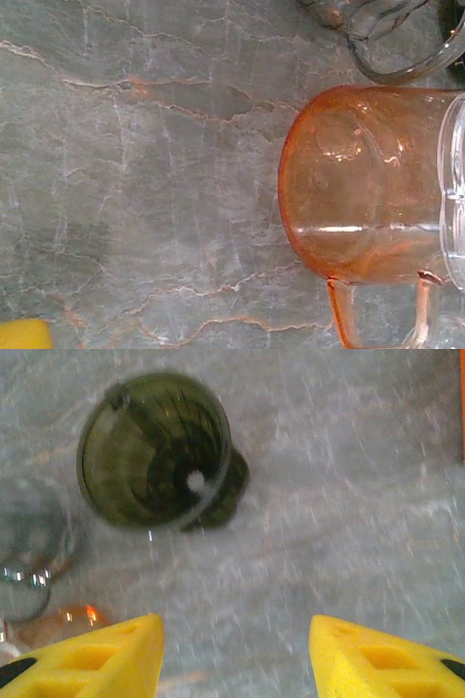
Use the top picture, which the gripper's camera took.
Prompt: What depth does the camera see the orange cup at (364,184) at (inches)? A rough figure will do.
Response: Close to 7 in.

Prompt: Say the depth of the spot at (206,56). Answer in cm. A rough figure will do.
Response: Roughly 19 cm from the viewpoint.

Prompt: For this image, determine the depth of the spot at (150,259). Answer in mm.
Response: That's 177 mm.

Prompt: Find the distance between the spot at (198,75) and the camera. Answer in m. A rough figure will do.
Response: Roughly 0.19 m.

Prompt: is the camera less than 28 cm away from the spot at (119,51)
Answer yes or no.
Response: yes

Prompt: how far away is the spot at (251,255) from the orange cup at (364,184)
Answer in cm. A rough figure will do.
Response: Roughly 7 cm in a straight line.

